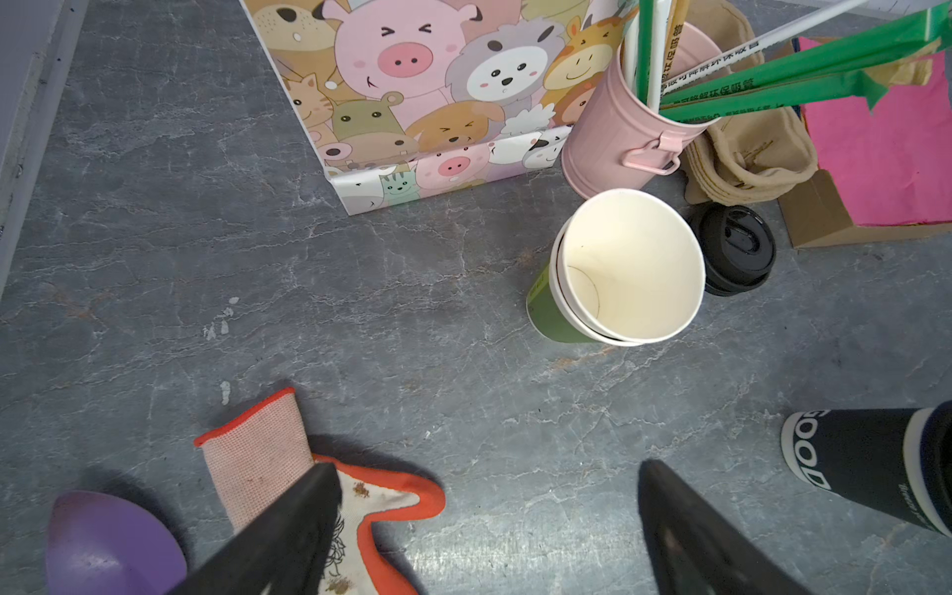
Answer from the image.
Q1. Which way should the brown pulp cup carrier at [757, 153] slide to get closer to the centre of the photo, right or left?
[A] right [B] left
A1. B

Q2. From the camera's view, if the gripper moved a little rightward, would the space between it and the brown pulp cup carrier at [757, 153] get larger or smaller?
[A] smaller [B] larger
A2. A

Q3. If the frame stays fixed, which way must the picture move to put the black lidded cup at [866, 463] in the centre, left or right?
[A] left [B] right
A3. A

